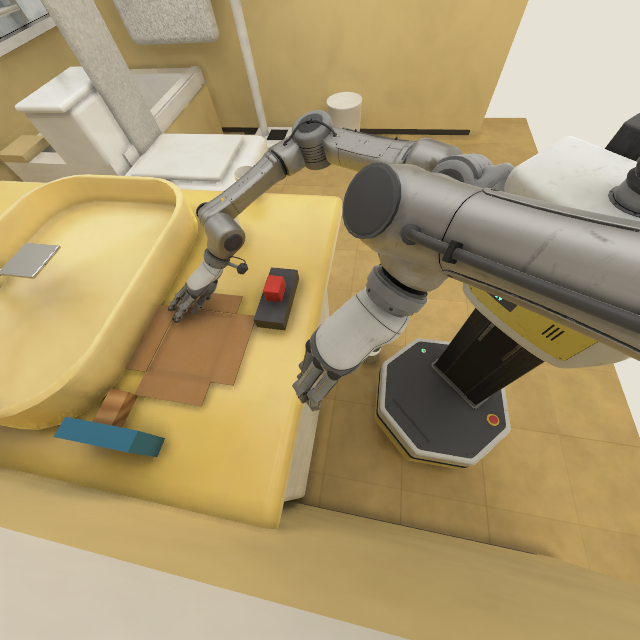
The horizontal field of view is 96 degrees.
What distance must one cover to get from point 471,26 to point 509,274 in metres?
3.058

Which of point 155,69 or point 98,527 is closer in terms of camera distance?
point 98,527

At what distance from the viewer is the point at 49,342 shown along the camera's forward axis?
2.570 feet

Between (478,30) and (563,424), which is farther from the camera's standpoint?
(478,30)

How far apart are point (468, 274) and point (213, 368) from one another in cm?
68.4

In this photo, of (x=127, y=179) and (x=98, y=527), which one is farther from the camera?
(x=127, y=179)

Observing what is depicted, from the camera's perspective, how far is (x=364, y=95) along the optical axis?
2.557 m

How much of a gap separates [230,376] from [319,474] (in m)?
0.901

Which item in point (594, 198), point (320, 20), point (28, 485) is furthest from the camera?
point (320, 20)

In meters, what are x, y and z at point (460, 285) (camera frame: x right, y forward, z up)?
(0.905, 1.831, 0.222)

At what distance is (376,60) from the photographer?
2.337 meters

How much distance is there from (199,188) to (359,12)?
183.3 centimetres

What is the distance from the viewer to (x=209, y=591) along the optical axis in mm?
239

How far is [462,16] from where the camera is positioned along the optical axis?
2047mm

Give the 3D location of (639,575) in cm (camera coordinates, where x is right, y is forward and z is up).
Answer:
(122.8, 109.3, -98.2)

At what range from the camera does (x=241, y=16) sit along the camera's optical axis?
6.632 feet

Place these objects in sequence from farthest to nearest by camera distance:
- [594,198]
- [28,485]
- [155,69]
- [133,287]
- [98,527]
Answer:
[155,69] > [133,287] > [28,485] > [594,198] > [98,527]

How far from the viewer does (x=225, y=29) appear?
2.335 m

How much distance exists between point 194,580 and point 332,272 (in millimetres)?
1812

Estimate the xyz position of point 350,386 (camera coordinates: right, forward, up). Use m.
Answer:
(0.166, 1.551, -0.363)

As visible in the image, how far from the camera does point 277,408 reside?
2.181ft

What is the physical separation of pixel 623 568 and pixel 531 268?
5.775 feet

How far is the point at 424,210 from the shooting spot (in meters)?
0.169
